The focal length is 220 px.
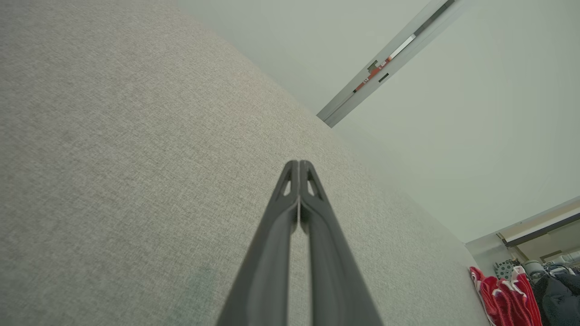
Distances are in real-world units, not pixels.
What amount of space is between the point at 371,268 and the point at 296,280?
4.61 inches

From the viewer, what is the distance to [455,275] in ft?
1.34

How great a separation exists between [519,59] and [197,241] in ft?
2.99

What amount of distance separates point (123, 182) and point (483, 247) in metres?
3.23

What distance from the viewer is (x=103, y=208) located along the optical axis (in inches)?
5.46

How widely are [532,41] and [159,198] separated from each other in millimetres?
933

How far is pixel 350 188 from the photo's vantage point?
13.39 inches

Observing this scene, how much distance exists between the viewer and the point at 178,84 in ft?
0.80

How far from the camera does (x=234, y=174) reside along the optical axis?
8.48 inches

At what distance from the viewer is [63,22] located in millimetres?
201

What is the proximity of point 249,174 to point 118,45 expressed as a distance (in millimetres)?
195

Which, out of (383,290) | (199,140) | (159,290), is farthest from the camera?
(383,290)

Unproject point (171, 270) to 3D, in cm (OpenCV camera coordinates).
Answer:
(-7.8, 7.6, 14.3)

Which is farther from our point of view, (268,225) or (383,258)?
(383,258)

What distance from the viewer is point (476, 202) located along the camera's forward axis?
3.022 ft

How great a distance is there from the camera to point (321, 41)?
65.8 centimetres

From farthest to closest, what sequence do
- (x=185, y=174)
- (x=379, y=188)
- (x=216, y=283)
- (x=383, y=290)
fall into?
1. (x=379, y=188)
2. (x=383, y=290)
3. (x=185, y=174)
4. (x=216, y=283)

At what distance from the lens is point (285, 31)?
25.81 inches

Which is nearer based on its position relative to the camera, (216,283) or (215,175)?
(216,283)

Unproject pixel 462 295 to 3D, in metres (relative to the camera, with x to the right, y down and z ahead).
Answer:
(0.308, 0.253, 0.378)

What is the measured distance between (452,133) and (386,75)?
32.7 centimetres

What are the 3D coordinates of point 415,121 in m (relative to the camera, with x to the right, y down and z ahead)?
(0.430, -0.115, 0.752)
